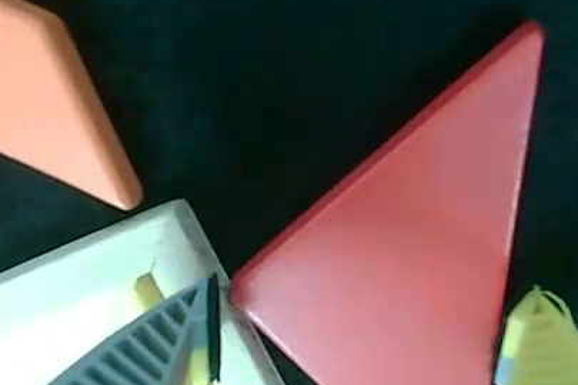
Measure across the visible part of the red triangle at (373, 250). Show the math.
Physical span ≈ 3.9 cm
Edge pixels: (279, 236), (507, 271)
Span in the image = √((507 − 279)² + (271 − 236)²) = 231 px
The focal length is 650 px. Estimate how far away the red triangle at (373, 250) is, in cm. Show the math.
Distance = focal length × physical span / span in the image = 650 × 3.9 / 231 = 11.0 cm
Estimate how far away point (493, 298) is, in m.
0.11
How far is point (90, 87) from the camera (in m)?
0.12
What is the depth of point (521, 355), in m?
0.10
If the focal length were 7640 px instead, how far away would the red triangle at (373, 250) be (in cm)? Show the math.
Distance = focal length × physical span / span in the image = 7640 × 3.9 / 231 = 129.0 cm
